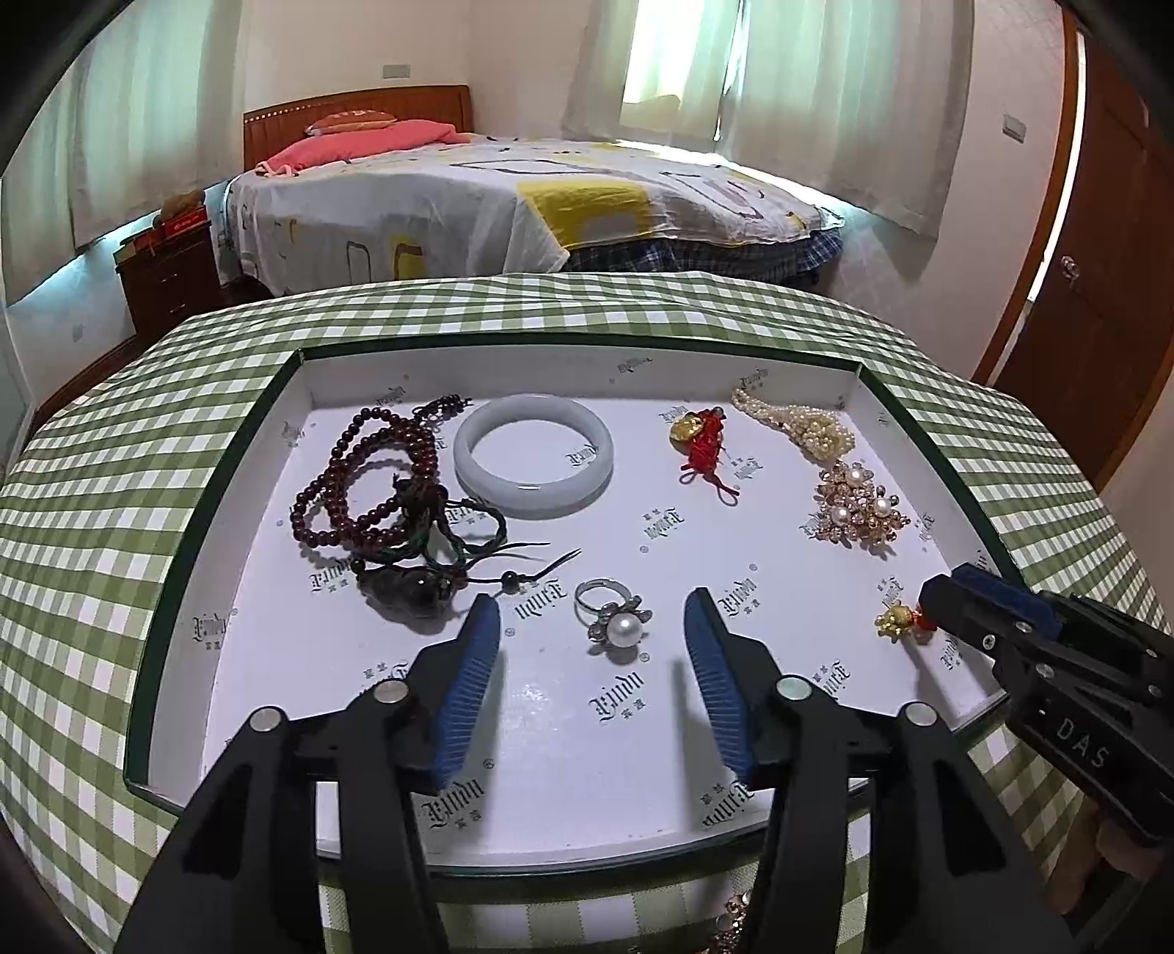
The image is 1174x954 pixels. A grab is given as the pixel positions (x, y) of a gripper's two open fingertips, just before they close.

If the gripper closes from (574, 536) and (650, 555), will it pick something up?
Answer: No

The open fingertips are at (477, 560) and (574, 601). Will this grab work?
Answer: No

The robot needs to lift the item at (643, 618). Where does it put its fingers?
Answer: [[568, 607], [674, 646]]

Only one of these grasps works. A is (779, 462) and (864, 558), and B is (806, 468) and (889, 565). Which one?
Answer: B

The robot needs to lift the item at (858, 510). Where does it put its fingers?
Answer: [[793, 456], [912, 574]]

